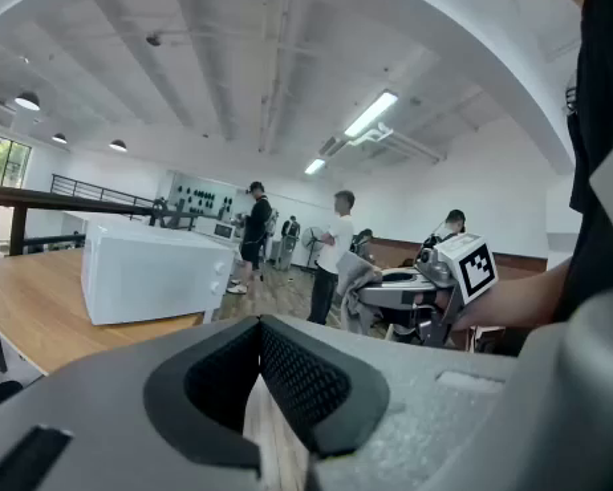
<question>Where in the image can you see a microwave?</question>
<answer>(150, 271)</answer>
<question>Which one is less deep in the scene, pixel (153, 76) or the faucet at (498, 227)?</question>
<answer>no faucet visible</answer>
